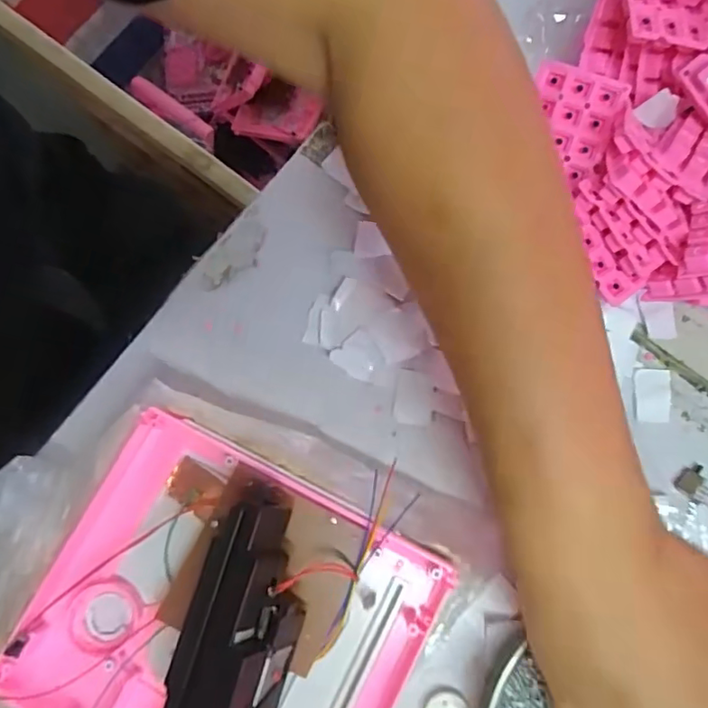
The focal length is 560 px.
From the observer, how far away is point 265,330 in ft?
1.046

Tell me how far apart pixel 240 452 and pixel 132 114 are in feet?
1.653

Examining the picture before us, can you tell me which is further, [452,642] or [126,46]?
[126,46]

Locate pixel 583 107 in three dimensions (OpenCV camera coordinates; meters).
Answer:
(0.124, -0.133, 0.289)

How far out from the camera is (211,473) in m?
0.278

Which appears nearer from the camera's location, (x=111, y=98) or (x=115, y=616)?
(x=115, y=616)

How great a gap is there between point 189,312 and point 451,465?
169 mm

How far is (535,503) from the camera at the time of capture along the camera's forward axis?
198mm

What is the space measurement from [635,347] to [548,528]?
0.518ft

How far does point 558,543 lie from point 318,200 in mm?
227

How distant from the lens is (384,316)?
313 millimetres

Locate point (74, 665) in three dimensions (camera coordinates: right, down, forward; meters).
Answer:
(-0.121, 0.135, 0.259)

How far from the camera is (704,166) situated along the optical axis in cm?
26.8

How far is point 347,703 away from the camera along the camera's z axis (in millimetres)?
262

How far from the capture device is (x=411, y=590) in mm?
266

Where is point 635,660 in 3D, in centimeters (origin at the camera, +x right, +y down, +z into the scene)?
(9.7, 10.5, 18.9)

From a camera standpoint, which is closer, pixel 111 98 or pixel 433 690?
pixel 433 690

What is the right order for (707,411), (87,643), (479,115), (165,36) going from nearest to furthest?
(479,115), (87,643), (707,411), (165,36)

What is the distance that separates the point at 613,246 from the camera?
0.286 meters

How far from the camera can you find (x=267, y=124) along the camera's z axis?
0.836 metres

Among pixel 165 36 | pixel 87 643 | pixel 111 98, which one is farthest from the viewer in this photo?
pixel 165 36

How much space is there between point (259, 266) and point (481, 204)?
17.0cm

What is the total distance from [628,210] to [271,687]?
27.7cm
